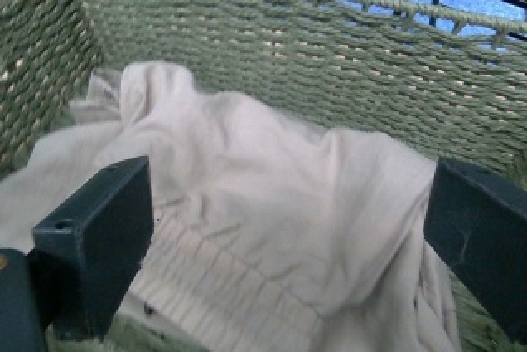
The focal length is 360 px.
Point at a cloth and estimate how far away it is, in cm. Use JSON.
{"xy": [294, 273], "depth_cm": 19.9}
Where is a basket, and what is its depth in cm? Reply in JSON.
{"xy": [489, 98], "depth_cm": 22.5}
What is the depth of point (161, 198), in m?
0.228
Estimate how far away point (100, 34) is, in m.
0.334
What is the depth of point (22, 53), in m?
0.279
